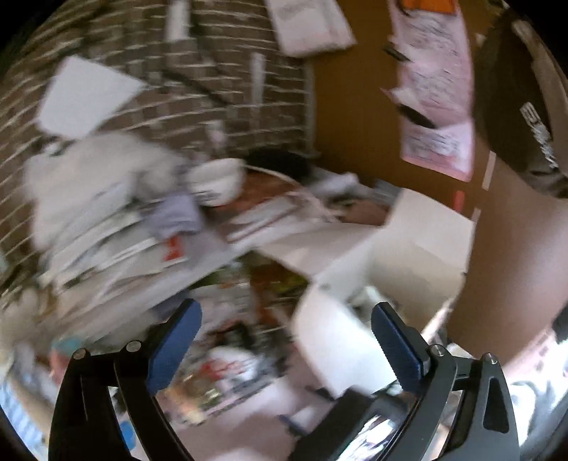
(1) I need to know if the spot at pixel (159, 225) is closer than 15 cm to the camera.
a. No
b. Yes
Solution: a. No
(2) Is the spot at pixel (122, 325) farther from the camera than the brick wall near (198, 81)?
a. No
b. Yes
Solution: a. No
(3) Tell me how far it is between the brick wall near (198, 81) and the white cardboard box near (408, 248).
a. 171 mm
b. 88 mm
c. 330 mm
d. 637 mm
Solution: d. 637 mm
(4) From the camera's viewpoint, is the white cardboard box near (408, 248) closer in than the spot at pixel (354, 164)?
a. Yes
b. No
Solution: a. Yes
